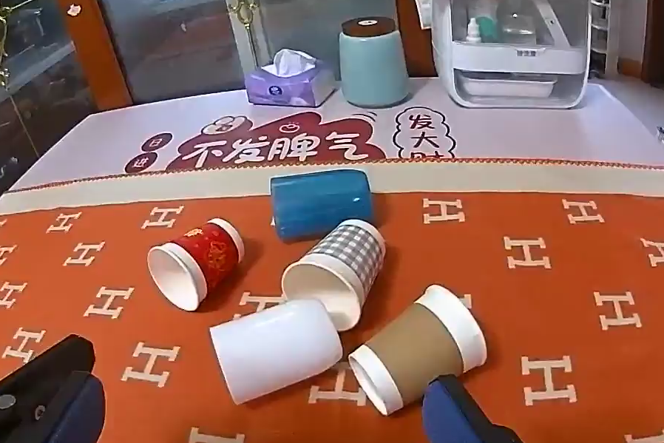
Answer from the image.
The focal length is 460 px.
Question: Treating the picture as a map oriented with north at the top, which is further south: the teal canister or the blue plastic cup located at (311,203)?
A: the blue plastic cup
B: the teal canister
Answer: A: the blue plastic cup

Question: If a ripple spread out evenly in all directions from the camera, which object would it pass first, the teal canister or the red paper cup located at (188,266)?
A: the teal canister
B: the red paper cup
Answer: B: the red paper cup

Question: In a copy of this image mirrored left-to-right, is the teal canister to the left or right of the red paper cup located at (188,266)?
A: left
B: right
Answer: A: left

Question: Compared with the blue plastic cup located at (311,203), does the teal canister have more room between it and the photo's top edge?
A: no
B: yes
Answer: A: no

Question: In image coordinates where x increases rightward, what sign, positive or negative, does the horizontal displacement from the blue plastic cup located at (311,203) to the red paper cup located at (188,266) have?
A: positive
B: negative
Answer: B: negative

